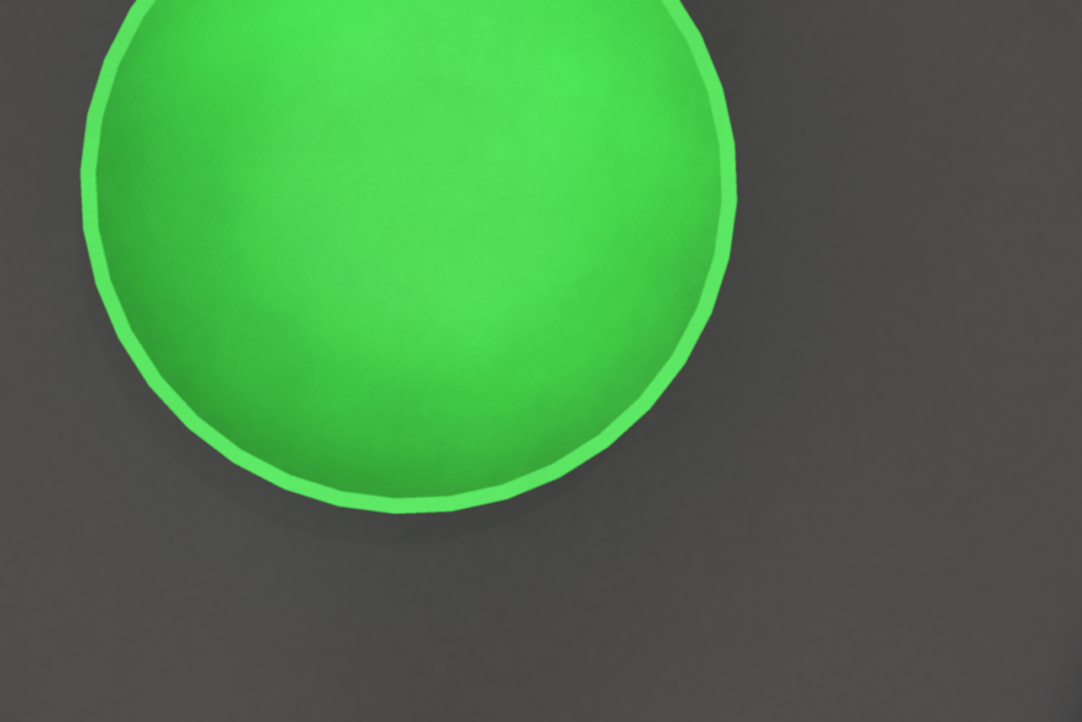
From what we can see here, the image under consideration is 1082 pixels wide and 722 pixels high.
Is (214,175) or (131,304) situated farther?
(214,175)

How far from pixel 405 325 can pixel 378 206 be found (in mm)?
27

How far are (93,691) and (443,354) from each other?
0.110 meters

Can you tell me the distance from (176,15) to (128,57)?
1.5 centimetres

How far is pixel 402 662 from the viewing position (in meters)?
0.465

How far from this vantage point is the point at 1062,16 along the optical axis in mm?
460

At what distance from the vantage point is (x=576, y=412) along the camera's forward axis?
0.431 m

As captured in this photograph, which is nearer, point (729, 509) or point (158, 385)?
point (158, 385)

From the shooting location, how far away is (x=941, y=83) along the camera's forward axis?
1.510 ft

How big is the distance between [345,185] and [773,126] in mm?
96

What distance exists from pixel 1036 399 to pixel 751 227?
0.075 metres

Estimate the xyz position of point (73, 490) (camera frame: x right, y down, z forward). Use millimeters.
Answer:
(-105, 29, 464)

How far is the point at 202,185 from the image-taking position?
44.6cm

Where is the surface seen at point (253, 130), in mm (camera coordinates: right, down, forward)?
(-63, -50, 452)

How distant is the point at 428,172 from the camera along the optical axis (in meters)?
0.457

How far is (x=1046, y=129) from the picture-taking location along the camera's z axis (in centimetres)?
46.1

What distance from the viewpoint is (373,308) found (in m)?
0.458

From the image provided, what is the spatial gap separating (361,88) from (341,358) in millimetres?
60

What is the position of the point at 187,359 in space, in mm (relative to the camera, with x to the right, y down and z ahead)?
(-73, 0, 429)

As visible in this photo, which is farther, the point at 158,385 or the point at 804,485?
the point at 804,485

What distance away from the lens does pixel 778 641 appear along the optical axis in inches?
18.32
